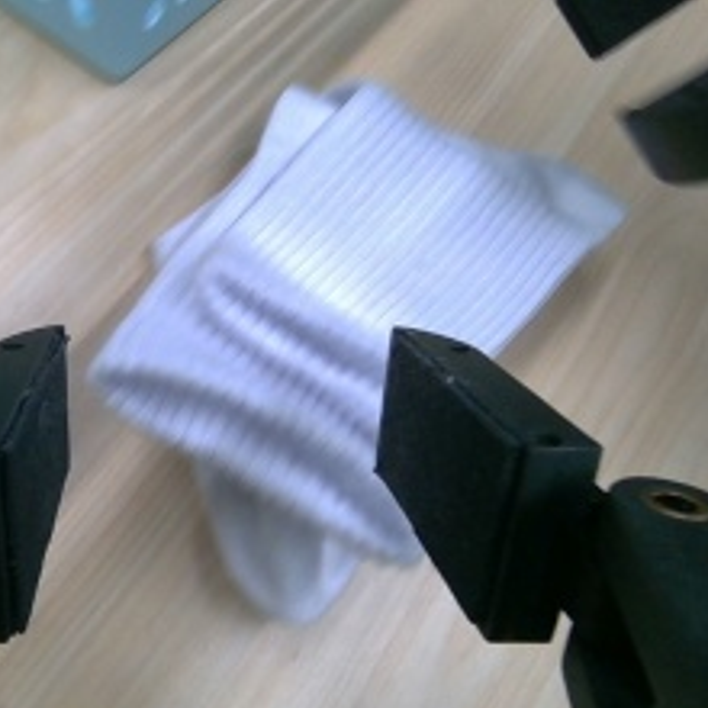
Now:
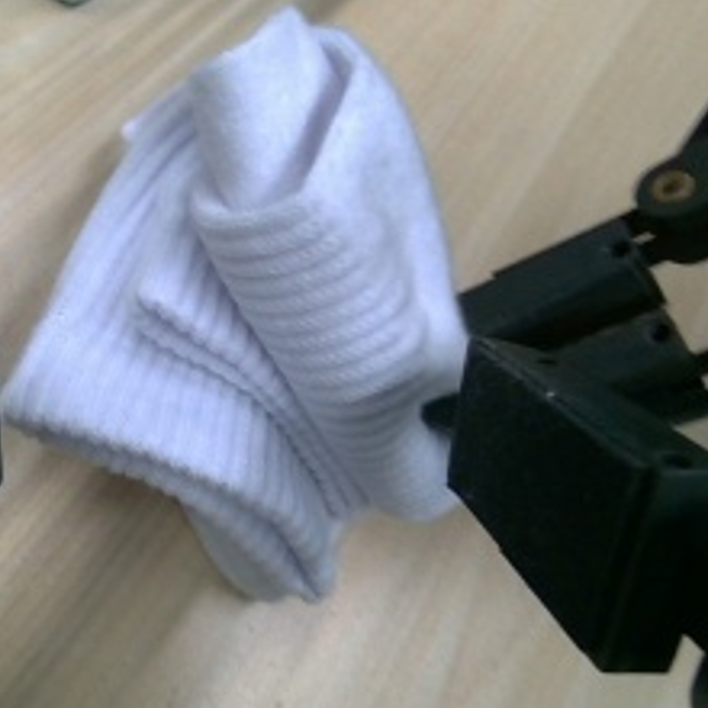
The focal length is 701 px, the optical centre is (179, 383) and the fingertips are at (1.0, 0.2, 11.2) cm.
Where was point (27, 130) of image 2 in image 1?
[81, 188]
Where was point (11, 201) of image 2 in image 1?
[69, 247]
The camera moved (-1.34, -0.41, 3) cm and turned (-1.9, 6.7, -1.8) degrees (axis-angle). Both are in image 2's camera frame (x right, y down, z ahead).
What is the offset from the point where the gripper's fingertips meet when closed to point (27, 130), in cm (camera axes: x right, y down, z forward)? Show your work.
Same point in image 1: (81, 188)
Lens distortion: small
Corrected for the turn = (81, 188) rotated by (1.9, -6.7, 1.8) degrees = (1, 153)
Disparity in x = 1 - 27 = -26 px
Pixels from centre = 1 - 179 = -178 px
Depth = (focal length * move right - pixels from centre * move ahead) / disparity = (701 * (-1.34) - (-178) * 3) / (-26) = (-939.34 - (-534)) / (-26) = -405.34 / (-26) = 15.6 cm
Right of the camera = (x - centre x) * depth / focal length = (27 - 179) * 15.6 / 701 = -3.4 cm
Down from the camera = (y - centre y) * depth / focal length = (130 - 383) * 15.6 / 701 = -5.6 cm
From the fingertips = (right, down, depth) - fingertips = (-3.4, -5.6, 15.6) - (1.0, 0.2, 11.2) = (-4.4, -5.8, 4.4) cm
If I closed now, would that point be between the fingertips? no
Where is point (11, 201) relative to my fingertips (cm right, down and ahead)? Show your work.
Same point in image 1: (69, 247)
Lens distortion: small
Corrected for the turn = (69, 247) rotated by (1.9, -6.7, 1.8) degrees = (-13, 214)
Disparity in x = -13 - 11 = -24 px
Pixels from centre = -13 - 179 = -192 px
Depth = (focal length * move right - pixels from centre * move ahead) / disparity = (701 * (-1.34) - (-192) * 3) / (-24) = (-939.34 - (-576)) / (-24) = -363.34 / (-24) = 15.1 cm
Right of the camera = (x - centre x) * depth / focal length = (11 - 179) * 15.1 / 701 = -3.6 cm
Down from the camera = (y - centre y) * depth / focal length = (201 - 383) * 15.1 / 701 = -3.9 cm
From the fingertips = (right, down, depth) - fingertips = (-3.6, -3.9, 15.1) - (1.0, 0.2, 11.2) = (-4.6, -4.1, 3.9) cm
If I closed now, would that point be between the fingertips? no
